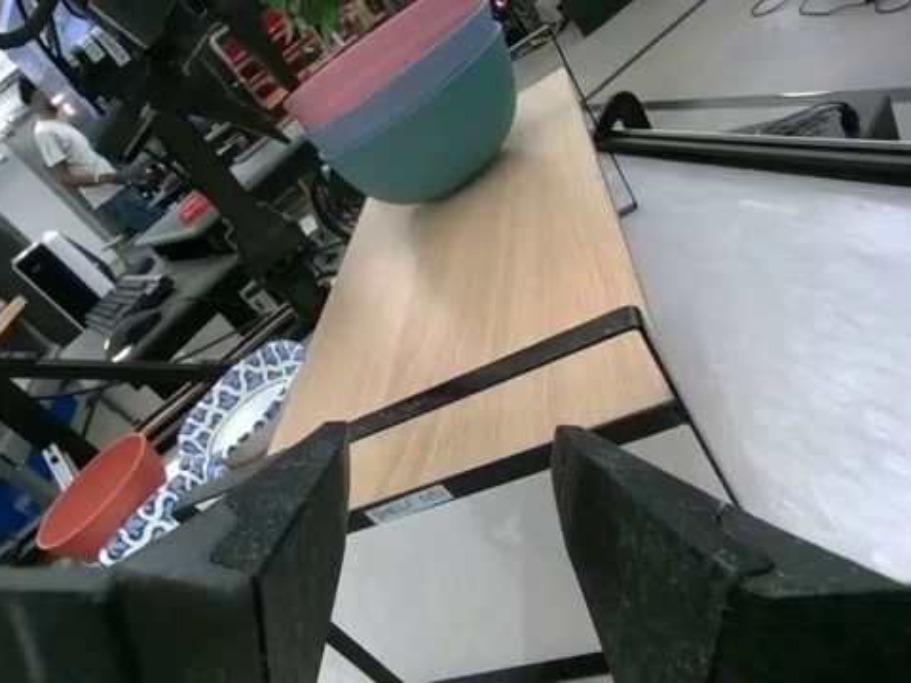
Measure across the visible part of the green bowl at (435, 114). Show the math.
Actual span ~ 14.0 cm
Edges: (363, 192), (513, 83)
Span in pixels = sqrt((513 - 363)**2 + (192 - 83)**2) = 185 px
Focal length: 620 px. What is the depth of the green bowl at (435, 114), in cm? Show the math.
Depth = focal length * actual span / span in pixels = 620 * 14.0 / 185 = 46.9 cm
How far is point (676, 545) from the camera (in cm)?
6.7
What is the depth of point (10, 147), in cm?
437.7
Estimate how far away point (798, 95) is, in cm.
216.4
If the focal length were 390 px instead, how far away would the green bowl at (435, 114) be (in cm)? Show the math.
Depth = focal length * actual span / span in pixels = 390 * 14.0 / 185 = 29.5 cm
